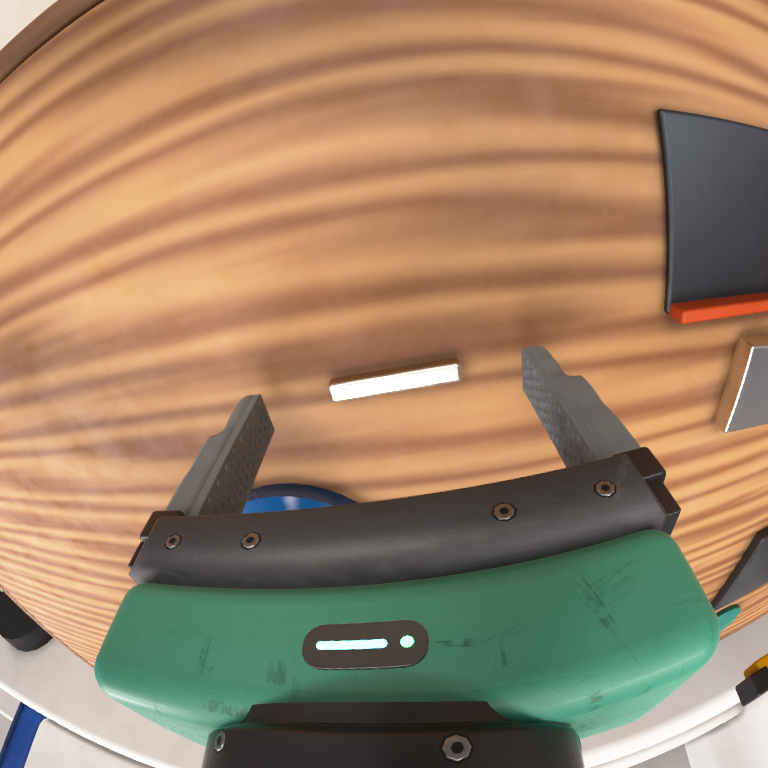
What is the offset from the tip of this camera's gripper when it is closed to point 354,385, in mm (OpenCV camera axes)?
(-16, -2, 10)

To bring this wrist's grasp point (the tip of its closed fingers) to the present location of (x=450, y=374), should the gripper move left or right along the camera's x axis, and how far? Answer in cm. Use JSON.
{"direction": "right", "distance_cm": 2.6}

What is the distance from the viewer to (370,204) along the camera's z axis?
0.145 metres

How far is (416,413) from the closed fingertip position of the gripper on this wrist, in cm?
3.1

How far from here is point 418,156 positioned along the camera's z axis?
136mm

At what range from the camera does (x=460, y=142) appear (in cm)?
13.2

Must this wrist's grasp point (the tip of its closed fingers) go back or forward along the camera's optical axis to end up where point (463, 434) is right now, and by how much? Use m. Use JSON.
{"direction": "forward", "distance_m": 0.032}

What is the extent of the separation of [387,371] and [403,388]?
0.010 meters

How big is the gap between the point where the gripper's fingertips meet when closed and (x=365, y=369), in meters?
0.021

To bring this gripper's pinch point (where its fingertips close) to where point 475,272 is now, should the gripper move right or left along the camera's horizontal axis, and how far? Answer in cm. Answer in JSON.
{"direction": "right", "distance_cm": 3.5}

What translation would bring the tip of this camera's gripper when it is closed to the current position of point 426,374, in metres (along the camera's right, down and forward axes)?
(0.015, -0.007, 0.007)

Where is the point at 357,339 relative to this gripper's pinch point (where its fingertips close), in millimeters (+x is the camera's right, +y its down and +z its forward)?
(-15, -23, 8)

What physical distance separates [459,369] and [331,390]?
0.058m

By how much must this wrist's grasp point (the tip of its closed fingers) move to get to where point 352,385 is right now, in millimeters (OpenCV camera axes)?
(-17, -2, 10)

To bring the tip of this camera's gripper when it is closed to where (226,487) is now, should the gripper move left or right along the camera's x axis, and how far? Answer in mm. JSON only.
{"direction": "left", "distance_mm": 56}

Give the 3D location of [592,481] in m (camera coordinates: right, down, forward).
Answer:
(0.041, 0.019, 0.069)

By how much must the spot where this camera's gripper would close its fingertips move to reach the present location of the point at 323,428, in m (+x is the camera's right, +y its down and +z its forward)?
(-0.033, 0.019, 0.031)

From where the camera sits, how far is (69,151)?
0.125m

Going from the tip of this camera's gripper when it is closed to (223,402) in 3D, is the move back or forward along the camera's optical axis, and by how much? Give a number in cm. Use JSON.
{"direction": "forward", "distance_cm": 2.5}
